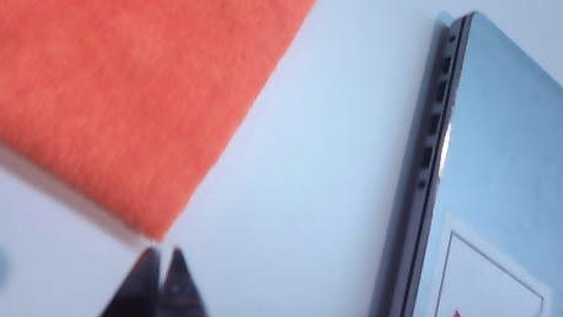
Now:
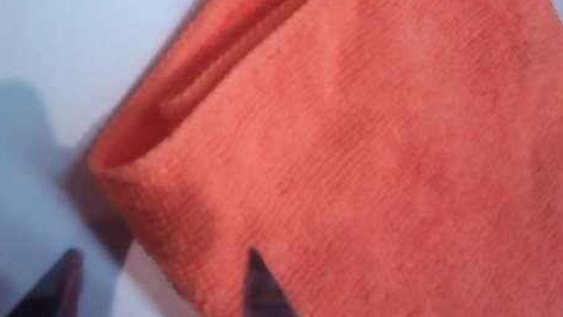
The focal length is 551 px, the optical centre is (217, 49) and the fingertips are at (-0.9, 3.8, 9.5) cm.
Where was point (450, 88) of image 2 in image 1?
out of view
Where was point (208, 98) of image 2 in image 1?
out of view
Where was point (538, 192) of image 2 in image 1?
out of view
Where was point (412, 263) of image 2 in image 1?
[91, 39]
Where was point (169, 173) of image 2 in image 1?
out of view
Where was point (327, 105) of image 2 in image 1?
out of view
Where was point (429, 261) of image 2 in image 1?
[108, 38]
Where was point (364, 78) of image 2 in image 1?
out of view
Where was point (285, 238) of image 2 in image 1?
out of view
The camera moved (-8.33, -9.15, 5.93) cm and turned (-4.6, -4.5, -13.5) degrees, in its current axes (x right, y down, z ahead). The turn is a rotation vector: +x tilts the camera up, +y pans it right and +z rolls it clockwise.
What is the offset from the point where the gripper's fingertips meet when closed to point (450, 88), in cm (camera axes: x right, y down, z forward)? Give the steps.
Same point in image 1: out of view, so can't triangulate
Depth by eye ≈ 17.3 cm
Right of the camera = (x - centre x) * depth / focal length = (450 - 217) * 17.3 / 551 = 7.3 cm
Down from the camera = (y - centre y) * depth / focal length = (88 - 49) * 17.3 / 551 = 1.2 cm
From the fingertips = (right, down, depth) - fingertips = (7.3, 1.2, 17.3) - (-0.9, 3.8, 9.5) = (8.2, -2.6, 7.8) cm
Between the fingers? no
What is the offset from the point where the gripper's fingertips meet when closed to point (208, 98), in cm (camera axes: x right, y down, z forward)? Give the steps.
Same point in image 1: out of view, so can't triangulate
Depth by eye ≈ 12.6 cm
Right of the camera = (x - centre x) * depth / focal length = (208 - 217) * 12.6 / 551 = -0.2 cm
Down from the camera = (y - centre y) * depth / focal length = (98 - 49) * 12.6 / 551 = 1.1 cm
From the fingertips = (right, down, depth) - fingertips = (-0.2, 1.1, 12.6) - (-0.9, 3.8, 9.5) = (0.7, -2.7, 3.1) cm
Between the fingers? no
